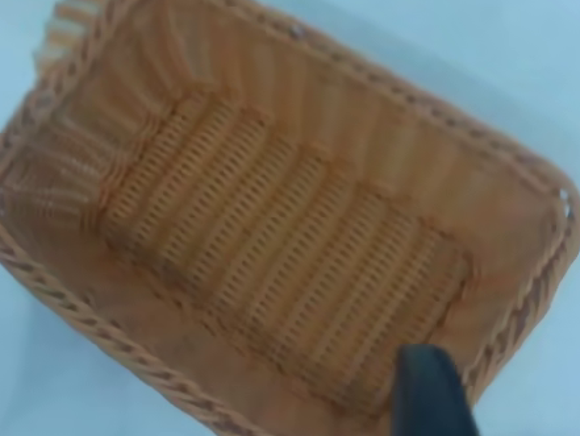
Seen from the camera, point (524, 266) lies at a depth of 41.1 centimetres.
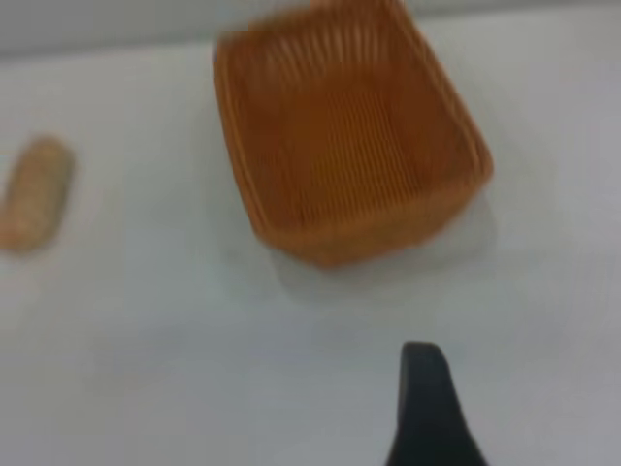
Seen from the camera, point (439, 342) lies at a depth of 47.8 centimetres.
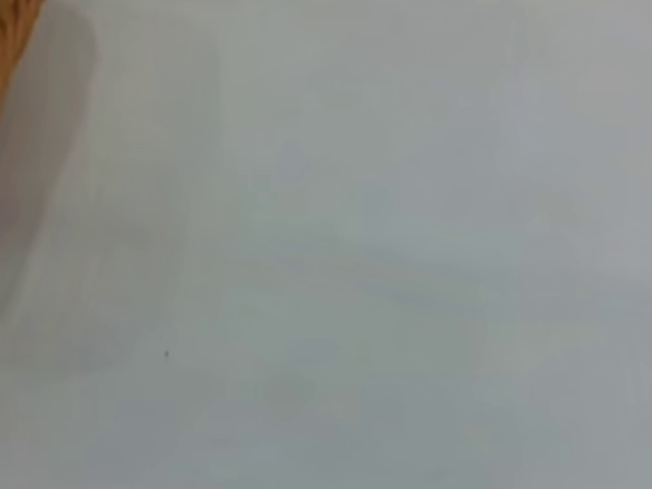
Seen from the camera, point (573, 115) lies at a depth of 57.0 centimetres.
